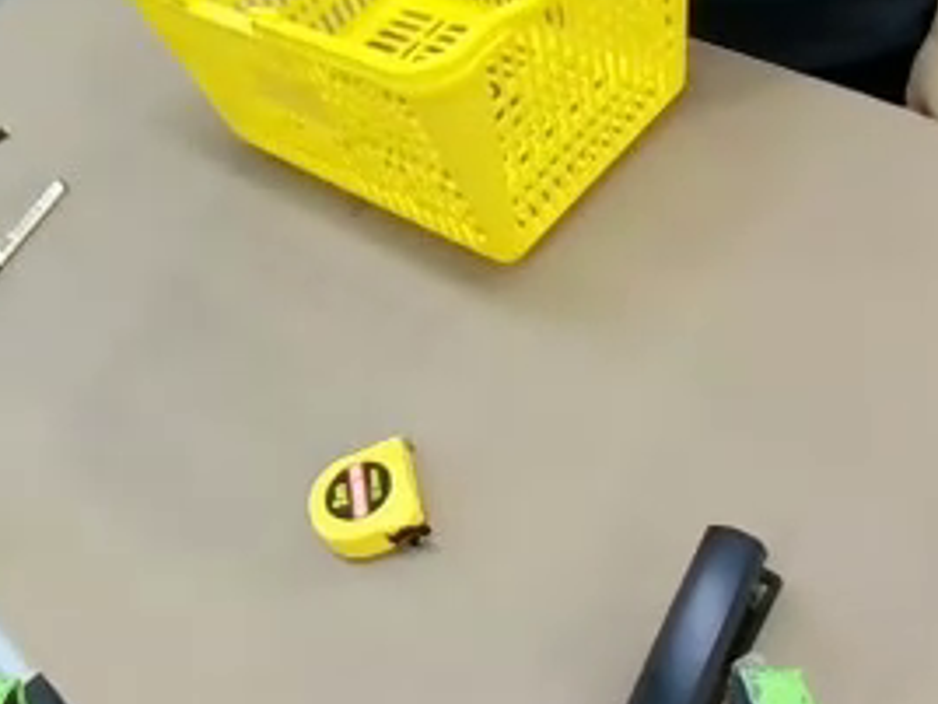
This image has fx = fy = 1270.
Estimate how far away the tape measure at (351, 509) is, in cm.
66.3
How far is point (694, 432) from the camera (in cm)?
64.9
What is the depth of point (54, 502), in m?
0.767
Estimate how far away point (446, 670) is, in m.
0.608
